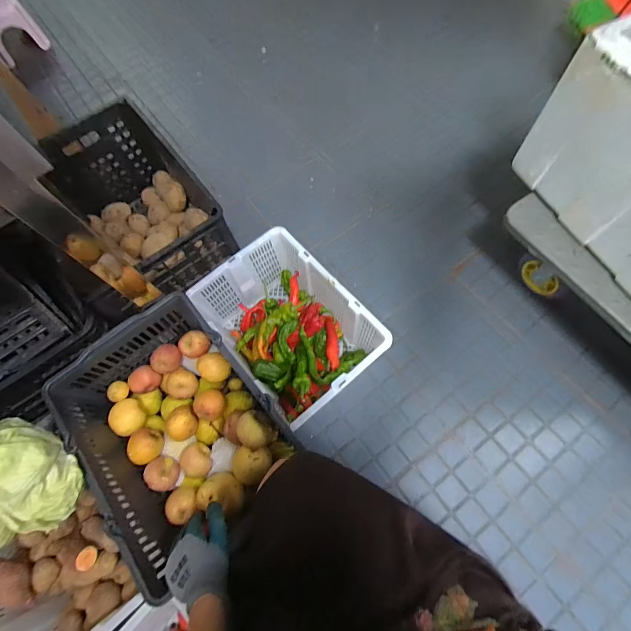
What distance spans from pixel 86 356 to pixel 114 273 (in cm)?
28.0

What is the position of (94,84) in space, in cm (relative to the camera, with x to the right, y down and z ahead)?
(-85.4, -89.1, 133.2)

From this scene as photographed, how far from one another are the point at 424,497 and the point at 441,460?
8.7 cm

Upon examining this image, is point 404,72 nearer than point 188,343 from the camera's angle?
No

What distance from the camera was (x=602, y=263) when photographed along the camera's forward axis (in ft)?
2.40

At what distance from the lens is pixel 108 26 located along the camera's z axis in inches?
56.52

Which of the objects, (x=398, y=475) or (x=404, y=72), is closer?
(x=398, y=475)

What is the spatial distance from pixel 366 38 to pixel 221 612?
1843 millimetres

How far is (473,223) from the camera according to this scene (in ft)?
3.35

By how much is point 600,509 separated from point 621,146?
0.72 m

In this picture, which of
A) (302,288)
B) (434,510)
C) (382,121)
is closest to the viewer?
(434,510)

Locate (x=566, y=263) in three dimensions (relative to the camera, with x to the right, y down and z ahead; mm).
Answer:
(548, -113, 752)

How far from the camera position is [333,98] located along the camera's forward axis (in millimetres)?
1326

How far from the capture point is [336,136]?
1224 mm

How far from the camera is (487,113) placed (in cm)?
122.1

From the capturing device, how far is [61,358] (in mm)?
696

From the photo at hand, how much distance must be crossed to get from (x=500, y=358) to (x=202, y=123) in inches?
51.46

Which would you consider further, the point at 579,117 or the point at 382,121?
the point at 382,121

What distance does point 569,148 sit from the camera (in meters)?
0.67

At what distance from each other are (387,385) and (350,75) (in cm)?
121.1

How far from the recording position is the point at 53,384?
2.160 feet

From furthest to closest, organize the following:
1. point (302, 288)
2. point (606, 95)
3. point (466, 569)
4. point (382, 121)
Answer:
1. point (382, 121)
2. point (302, 288)
3. point (606, 95)
4. point (466, 569)

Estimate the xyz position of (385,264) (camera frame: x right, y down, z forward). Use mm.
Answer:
(209, -150, 1021)
